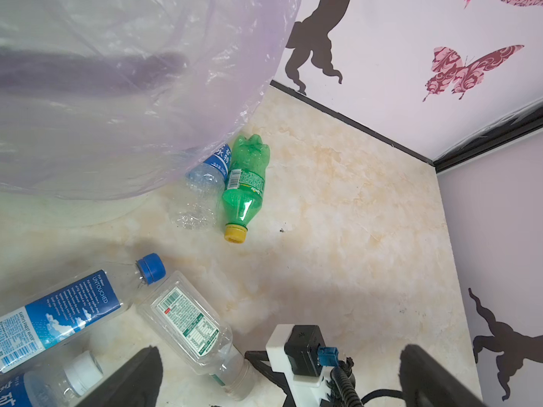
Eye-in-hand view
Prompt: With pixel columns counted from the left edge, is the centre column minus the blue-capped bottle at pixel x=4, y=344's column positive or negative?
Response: Positive

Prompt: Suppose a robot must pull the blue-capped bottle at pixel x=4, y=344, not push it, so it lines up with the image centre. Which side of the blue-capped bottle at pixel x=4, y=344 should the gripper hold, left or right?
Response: Right

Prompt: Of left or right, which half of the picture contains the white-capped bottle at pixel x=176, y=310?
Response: Left

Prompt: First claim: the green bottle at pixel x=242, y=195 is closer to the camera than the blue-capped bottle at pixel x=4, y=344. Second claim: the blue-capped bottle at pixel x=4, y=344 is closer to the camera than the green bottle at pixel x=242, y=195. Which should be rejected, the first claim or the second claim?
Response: The first claim

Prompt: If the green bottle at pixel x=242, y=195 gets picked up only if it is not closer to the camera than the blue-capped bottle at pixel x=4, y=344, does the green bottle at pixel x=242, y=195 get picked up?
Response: Yes

